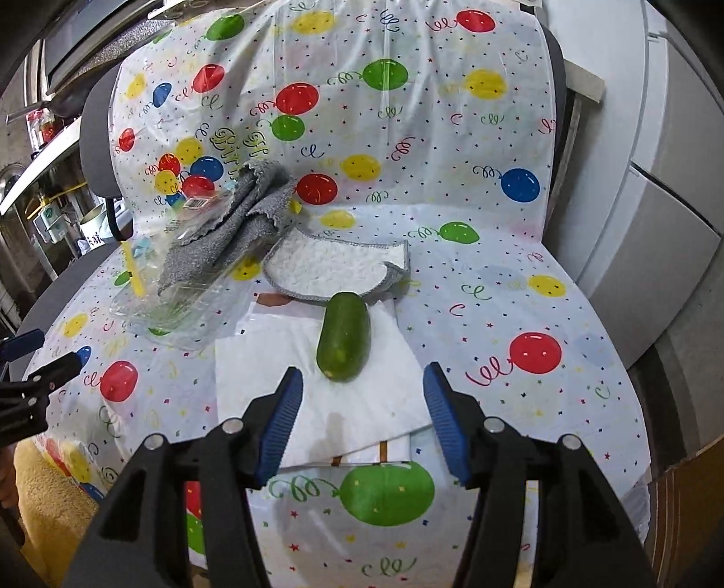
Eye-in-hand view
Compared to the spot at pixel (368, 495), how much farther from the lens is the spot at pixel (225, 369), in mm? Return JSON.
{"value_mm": 49}
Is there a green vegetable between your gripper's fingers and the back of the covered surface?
Yes, there is a green vegetable there.
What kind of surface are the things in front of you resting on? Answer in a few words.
A white, balloon-patterned cover
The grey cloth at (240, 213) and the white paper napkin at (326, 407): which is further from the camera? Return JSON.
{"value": "grey cloth"}
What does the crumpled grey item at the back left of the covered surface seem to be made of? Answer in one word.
Fabric
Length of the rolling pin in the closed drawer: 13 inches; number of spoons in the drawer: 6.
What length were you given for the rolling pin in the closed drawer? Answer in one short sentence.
The rolling pin is 13 inches long.
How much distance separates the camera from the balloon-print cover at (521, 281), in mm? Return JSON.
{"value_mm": 258}
